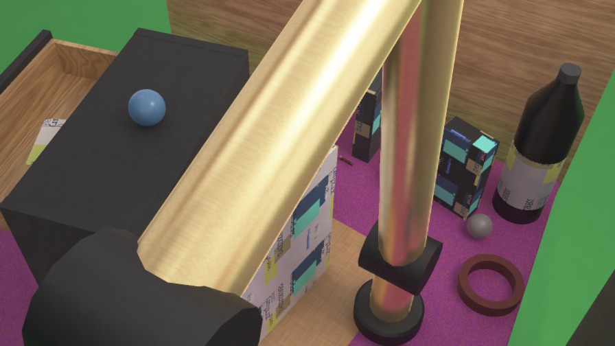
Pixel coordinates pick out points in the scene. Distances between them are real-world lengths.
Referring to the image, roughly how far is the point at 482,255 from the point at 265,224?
2.688 feet

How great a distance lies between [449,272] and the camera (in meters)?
1.107

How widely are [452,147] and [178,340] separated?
0.858m

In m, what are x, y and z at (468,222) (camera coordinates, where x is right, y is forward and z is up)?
(0.274, 1.143, -0.083)

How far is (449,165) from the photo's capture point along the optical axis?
1128mm

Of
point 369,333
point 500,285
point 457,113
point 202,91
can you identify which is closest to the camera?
point 202,91

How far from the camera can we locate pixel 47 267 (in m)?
0.782

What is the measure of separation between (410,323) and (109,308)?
74.8cm

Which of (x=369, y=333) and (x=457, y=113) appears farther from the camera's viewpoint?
(x=457, y=113)

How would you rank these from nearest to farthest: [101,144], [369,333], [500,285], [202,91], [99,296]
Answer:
1. [99,296]
2. [101,144]
3. [202,91]
4. [369,333]
5. [500,285]

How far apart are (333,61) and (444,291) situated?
0.777m

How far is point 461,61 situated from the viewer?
126.6 cm

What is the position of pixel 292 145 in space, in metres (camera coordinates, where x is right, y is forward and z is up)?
(-0.008, 0.360, 0.015)

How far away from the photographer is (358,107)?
118.1 cm

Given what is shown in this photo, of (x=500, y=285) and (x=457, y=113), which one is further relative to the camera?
(x=457, y=113)

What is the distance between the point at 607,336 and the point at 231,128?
1047mm

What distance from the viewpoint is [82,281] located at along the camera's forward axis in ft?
1.056

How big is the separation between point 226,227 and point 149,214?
15.37 inches

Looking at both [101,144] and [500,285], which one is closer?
[101,144]

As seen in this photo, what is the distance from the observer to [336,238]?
114.7 centimetres

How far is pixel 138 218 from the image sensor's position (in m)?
0.705

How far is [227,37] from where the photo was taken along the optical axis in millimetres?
1507

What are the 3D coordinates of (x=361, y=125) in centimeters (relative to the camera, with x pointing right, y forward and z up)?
(9.7, 120.7, 8.6)
